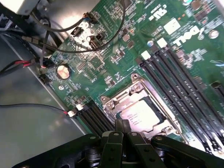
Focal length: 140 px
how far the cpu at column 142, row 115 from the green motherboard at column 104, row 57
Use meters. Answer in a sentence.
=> It's about 0.092 m.
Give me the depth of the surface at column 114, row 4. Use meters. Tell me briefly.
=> Roughly 0.167 m from the viewpoint.
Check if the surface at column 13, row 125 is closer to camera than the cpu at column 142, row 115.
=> Yes
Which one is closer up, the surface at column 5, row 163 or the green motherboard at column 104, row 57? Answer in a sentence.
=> The surface at column 5, row 163 is closer.
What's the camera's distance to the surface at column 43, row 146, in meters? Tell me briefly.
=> About 0.173 m from the camera.
